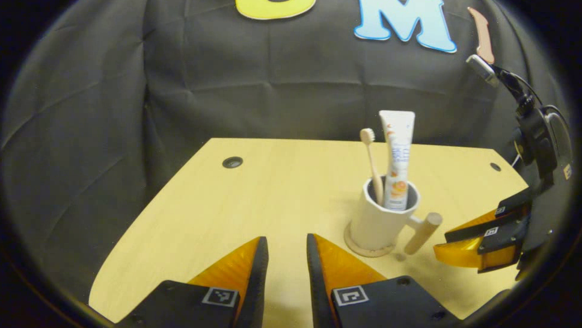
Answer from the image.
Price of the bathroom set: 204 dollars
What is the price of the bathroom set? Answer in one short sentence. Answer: The bathroom set costs 204 dollars.
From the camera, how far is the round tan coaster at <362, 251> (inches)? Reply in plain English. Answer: The camera is 10.8 inches from the round tan coaster at <362, 251>.
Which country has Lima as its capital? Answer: Peru
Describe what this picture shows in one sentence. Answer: Robot grippers with orange fingers reach over a light wooden table where a white mug holding a toothbrush and a tube stands in front of dark fabric.
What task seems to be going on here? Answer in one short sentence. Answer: A pair of grippers seems to be handling or arranging a mug of toothbrushing items on a table.
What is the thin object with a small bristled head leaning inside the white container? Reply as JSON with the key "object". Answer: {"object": "toothbrush"}
